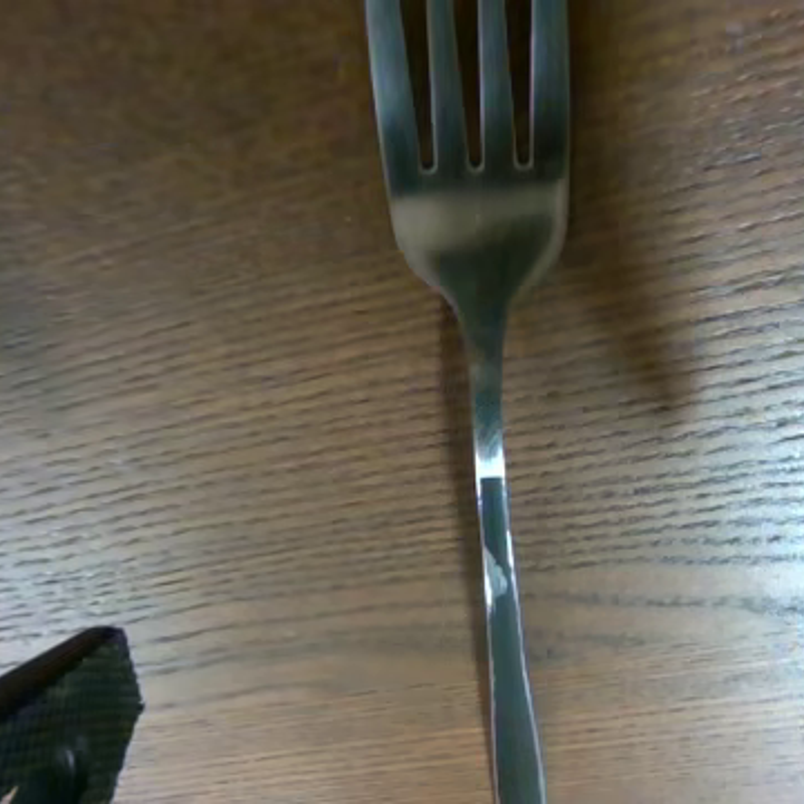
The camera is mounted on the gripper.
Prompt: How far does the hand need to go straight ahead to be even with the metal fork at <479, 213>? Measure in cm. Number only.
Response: 3.1

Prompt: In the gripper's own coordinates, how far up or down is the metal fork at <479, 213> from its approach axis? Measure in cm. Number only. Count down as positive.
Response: -5.3

